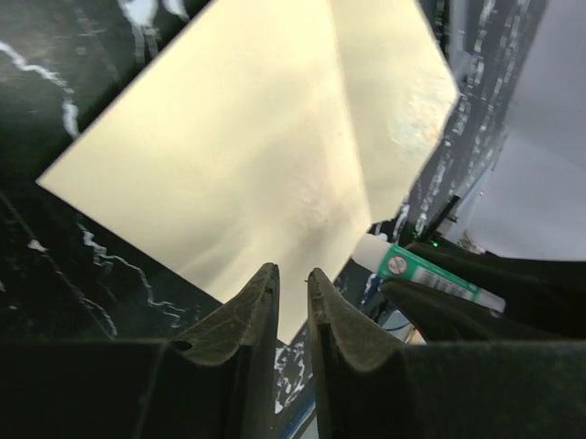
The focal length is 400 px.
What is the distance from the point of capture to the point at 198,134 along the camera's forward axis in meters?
0.129

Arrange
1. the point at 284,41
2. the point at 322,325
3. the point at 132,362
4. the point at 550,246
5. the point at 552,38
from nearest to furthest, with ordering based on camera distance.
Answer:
the point at 132,362
the point at 322,325
the point at 284,41
the point at 552,38
the point at 550,246

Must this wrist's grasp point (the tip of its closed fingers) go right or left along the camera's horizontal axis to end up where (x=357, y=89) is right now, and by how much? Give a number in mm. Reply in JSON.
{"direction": "right", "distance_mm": 32}

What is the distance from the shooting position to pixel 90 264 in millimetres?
119

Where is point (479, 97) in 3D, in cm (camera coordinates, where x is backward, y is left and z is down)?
(-41.4, -19.7, -12.9)

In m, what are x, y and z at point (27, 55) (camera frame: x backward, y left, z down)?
(-0.083, 0.056, -0.034)

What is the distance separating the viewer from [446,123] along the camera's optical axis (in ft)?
1.173

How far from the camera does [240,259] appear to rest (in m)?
0.182

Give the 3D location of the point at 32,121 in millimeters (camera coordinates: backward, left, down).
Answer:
(-89, 59, -22)

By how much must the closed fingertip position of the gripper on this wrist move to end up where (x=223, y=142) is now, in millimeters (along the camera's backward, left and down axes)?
(9, 24, -46)

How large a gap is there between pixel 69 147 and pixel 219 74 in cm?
5.0

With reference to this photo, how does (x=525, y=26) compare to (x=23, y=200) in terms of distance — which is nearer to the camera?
(x=23, y=200)

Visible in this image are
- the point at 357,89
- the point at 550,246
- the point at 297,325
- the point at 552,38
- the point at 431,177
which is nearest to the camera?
the point at 357,89

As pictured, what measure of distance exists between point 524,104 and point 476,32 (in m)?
0.360

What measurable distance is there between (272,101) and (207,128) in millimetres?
32

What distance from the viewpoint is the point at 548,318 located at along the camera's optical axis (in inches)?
7.18

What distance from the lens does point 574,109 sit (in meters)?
0.560

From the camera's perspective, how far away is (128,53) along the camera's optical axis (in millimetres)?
100

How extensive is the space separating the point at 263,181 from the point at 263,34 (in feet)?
0.192

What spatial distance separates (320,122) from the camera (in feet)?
0.606

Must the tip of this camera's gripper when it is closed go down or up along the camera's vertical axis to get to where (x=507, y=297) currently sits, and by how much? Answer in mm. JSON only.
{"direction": "down", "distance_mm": 19}

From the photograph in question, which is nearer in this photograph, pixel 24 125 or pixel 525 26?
pixel 24 125

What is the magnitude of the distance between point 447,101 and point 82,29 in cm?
17.7

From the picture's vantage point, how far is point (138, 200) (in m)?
0.122

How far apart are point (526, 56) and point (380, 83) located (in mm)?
470

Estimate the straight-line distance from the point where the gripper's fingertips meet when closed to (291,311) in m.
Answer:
0.112

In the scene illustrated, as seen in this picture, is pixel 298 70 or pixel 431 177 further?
pixel 431 177
